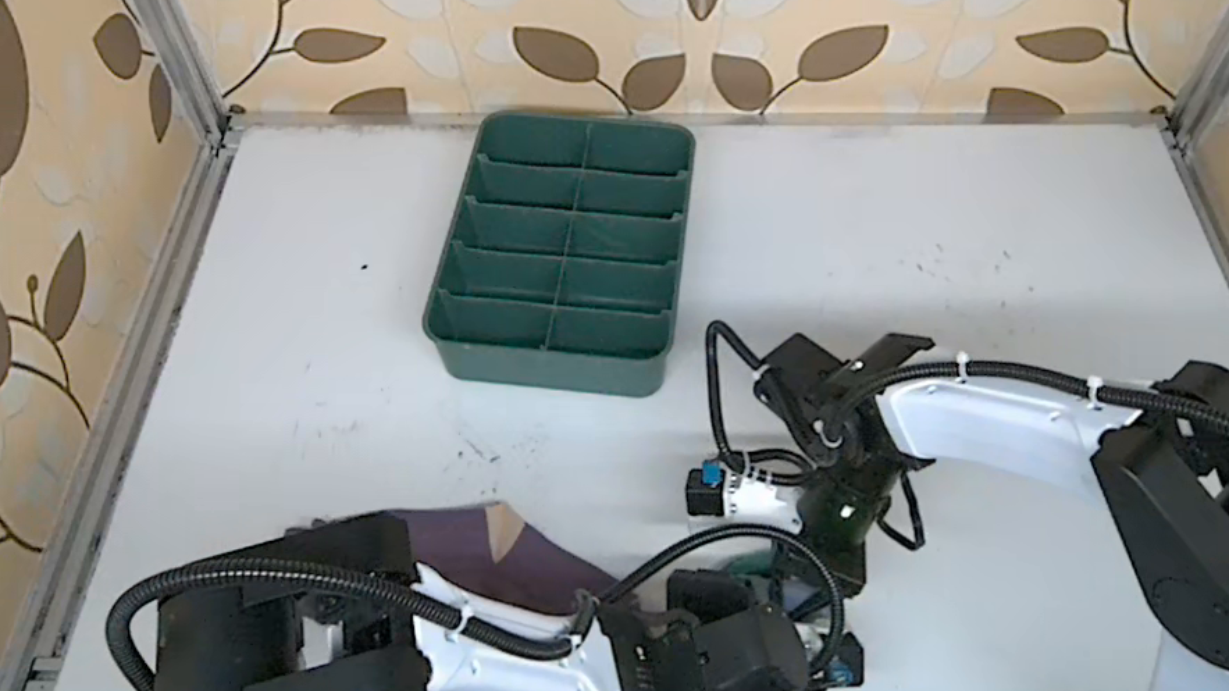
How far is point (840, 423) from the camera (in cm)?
68.4
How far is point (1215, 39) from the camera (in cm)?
116.4
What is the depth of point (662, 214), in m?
1.05
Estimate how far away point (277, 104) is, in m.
1.26
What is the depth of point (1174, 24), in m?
1.16
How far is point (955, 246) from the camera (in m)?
1.10
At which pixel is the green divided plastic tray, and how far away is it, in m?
(554, 274), 1.006 m
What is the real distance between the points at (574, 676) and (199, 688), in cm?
20.5
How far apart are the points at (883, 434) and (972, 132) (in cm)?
65.1
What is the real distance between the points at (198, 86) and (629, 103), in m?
0.51
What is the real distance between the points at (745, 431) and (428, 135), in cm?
59.0
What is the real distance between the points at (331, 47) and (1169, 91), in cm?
99.9
